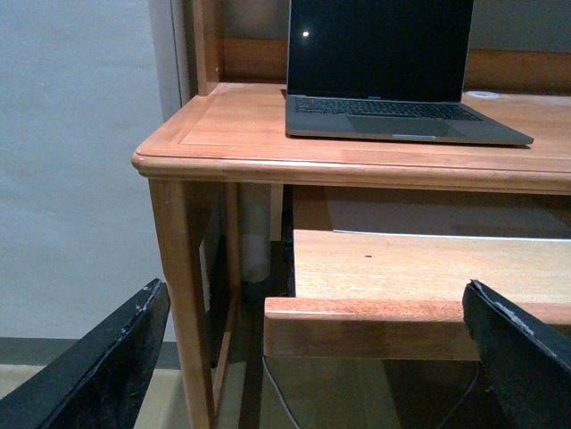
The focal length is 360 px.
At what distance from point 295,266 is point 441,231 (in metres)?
0.181

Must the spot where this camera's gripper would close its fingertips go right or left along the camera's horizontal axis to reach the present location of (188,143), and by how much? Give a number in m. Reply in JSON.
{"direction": "left", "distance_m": 0.118}

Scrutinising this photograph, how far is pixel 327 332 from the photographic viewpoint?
0.878 ft

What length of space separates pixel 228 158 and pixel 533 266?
32.2cm

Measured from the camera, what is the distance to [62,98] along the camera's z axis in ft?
1.950

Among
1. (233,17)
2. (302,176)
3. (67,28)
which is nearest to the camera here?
(302,176)

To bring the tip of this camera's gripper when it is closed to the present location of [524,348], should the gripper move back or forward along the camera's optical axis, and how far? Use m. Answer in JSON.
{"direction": "back", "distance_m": 0.024}

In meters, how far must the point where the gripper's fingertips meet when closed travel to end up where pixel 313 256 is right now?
0.253

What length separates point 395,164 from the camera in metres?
0.367

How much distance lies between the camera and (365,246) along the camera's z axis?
37.1cm

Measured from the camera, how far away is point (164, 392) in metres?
0.886

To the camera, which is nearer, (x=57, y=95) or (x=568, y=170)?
(x=568, y=170)

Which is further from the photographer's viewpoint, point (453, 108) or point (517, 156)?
point (453, 108)

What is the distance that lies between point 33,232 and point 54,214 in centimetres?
7.1

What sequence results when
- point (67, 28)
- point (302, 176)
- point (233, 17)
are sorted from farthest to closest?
point (233, 17) > point (67, 28) > point (302, 176)

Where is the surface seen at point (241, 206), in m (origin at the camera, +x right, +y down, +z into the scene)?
(-0.116, -0.036, 0.948)

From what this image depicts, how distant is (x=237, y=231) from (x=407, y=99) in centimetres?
54.3

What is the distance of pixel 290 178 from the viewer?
0.364 meters

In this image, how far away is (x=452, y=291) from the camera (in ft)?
1.032

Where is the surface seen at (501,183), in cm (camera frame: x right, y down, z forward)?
(22.5, -3.7, 36.7)

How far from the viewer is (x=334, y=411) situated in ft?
2.874

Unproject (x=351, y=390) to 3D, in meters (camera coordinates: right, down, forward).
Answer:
(0.175, 0.445, 0.927)

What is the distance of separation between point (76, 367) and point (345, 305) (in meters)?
0.225

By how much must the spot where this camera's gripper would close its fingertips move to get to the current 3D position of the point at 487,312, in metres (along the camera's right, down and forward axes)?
(0.042, 0.002, -0.012)

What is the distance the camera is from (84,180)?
2.193 feet

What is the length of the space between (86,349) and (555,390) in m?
0.095

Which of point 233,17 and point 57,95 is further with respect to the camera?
point 233,17
